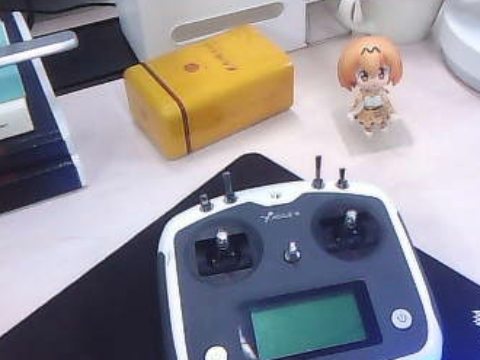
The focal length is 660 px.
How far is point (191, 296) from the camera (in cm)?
42.3
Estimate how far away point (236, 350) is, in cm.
40.2
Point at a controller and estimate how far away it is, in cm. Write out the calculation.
Location: (297, 307)
Edges: (162, 310), (418, 263)
Size in pixels = √((418 − 162)² + (310 − 263)²) = 260 px
Actual size ≈ 17.1 cm
Distance = focal length × actual size / size in pixels = 660 × 17.1 / 260 = 43.4 cm
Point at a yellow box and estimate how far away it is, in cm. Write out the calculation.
Location: (204, 92)
Edges: (134, 120), (290, 60)
Size in pixels = √((290 − 134)² + (120 − 60)²) = 167 px
Actual size ≈ 15.4 cm
Distance = focal length × actual size / size in pixels = 660 × 15.4 / 167 = 60.9 cm
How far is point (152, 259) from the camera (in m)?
0.507
